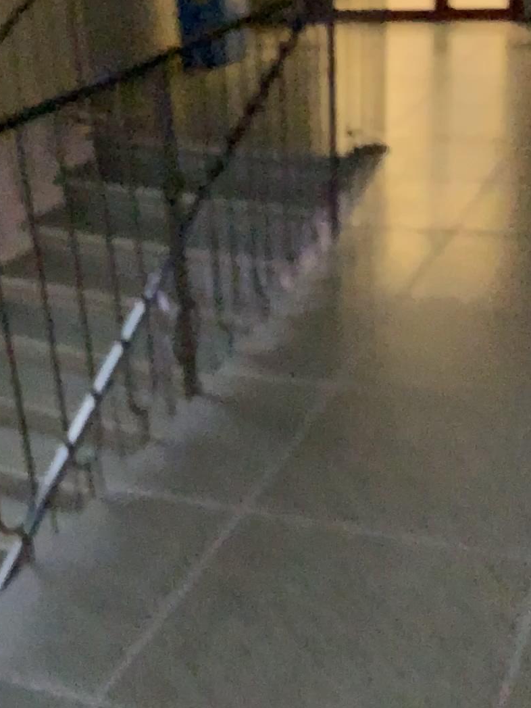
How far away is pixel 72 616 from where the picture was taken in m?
2.20

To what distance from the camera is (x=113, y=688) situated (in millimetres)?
1984

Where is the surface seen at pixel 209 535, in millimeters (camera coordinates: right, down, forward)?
(-125, 408, 2429)

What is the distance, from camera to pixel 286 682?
197 centimetres

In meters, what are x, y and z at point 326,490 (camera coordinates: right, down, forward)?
(0.14, 0.32, 2.58)

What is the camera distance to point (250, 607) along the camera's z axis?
2.19 metres

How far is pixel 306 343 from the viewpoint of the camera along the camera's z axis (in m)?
3.36

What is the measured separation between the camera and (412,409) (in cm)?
293

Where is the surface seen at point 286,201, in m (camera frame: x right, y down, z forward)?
(0.07, -0.56, 4.10)

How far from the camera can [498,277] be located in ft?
12.4

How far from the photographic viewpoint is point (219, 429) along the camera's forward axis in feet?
9.42

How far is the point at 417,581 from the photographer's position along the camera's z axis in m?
2.23
